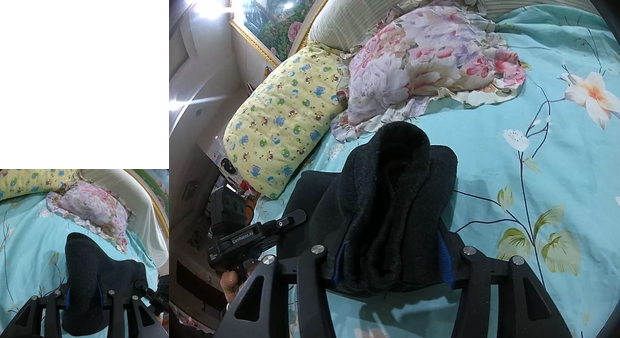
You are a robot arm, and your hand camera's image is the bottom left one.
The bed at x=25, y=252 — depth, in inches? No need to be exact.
5 inches

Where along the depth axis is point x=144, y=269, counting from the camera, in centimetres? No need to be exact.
18 centimetres

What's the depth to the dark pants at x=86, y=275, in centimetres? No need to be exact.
9 centimetres

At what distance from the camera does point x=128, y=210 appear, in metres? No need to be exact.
0.38 metres

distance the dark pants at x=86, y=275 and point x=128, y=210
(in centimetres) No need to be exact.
49 centimetres

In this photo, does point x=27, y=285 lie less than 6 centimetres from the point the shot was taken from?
no

